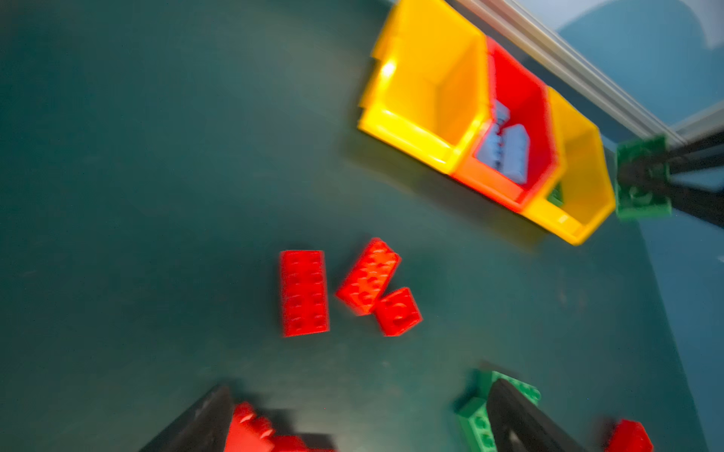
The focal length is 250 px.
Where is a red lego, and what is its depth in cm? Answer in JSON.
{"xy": [305, 308], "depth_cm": 19.8}
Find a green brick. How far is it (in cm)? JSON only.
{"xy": [637, 204], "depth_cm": 21.1}
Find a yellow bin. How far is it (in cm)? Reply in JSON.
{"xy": [426, 99], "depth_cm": 35.8}
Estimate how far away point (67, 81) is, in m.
0.193
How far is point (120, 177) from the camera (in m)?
0.189
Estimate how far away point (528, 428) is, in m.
0.070
